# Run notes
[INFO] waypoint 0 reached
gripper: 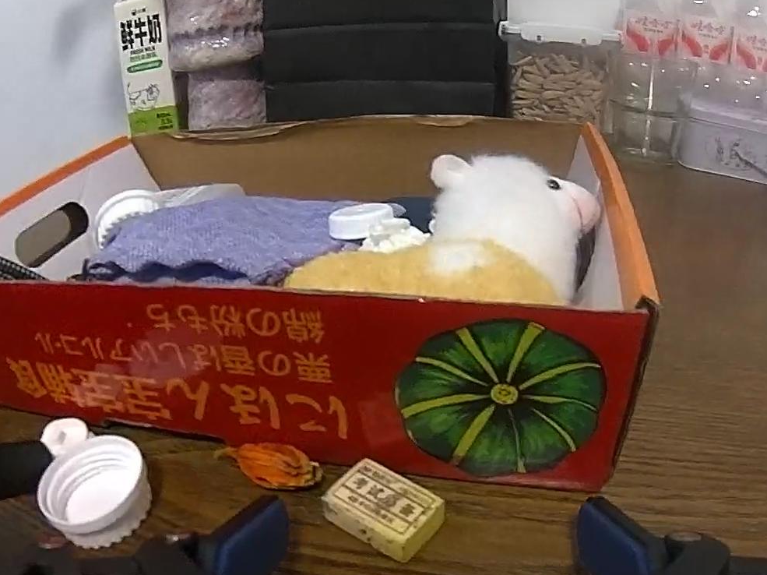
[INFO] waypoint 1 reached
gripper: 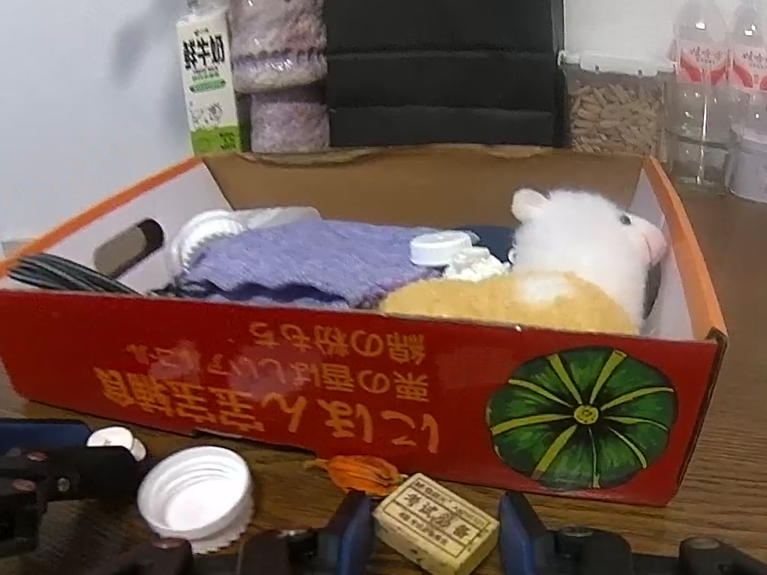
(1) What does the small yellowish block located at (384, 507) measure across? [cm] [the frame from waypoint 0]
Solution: 2.3 centimeters
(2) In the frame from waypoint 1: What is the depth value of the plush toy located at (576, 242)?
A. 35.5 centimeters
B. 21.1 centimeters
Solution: B
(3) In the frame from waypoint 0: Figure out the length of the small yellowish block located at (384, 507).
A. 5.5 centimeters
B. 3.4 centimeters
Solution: B
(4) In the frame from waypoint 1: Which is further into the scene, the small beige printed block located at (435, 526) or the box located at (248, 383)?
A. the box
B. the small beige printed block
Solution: A
